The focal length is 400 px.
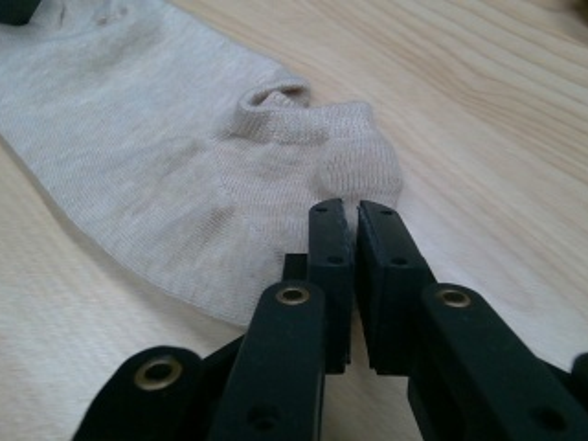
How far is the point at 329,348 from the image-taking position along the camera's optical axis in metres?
0.076

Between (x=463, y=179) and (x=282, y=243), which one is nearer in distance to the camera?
(x=282, y=243)

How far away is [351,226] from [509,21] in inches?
4.97

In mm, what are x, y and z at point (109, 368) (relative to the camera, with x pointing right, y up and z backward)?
(-46, -37, -103)

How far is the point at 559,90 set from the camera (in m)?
0.140

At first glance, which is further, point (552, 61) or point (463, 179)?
point (552, 61)

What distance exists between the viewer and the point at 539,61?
14.7 cm

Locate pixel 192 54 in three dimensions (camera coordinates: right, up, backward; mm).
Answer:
(-36, 59, -144)

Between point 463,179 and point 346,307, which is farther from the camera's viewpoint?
point 463,179

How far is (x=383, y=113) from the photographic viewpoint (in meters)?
0.137

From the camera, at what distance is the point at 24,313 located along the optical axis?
0.363ft

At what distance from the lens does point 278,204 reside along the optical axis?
101mm

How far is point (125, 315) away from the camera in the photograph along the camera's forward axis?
0.109m

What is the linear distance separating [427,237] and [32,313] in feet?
0.364

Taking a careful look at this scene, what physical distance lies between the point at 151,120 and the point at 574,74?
15.2 centimetres

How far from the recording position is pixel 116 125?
12.2 cm
